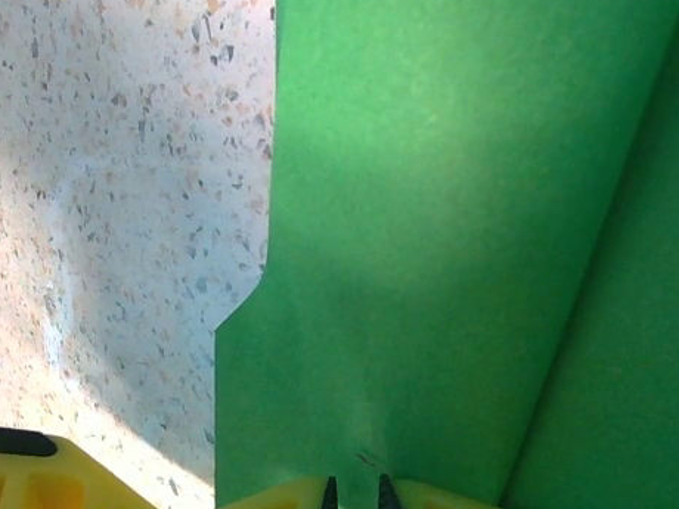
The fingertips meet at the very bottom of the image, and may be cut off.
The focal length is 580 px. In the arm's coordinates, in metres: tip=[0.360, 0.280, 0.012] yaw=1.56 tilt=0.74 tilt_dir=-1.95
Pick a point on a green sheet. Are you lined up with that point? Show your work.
Green sheet: pixel (676, 443)
Where the gripper would land if lowered vertically: (375, 495)
Offset right in the picture ~ 0.044 m
Offset up in the picture ~ 0.023 m
Picture right, in the arm's axes = (cos(yaw), sin(yaw)) = (cos(1.56), sin(1.56)) = (0.011, 1.000)
Picture up, in the arm's axes = (-sin(yaw), cos(yaw)) = (-1.000, 0.011)
Move = offset right * picture right + offset up * picture up = 0.044 * (0.011, 1.000) + 0.023 * (-1.000, 0.011) = (-0.023, 0.044) m
New position = tip + move = (0.360, 0.280) + (-0.023, 0.044) = (0.337, 0.324) m
Length of the move = sqrt((-0.023)**2 + 0.044**2) = 0.050 m
Lined up (within 0.02 m)? 0.050 >= 0.02, so no
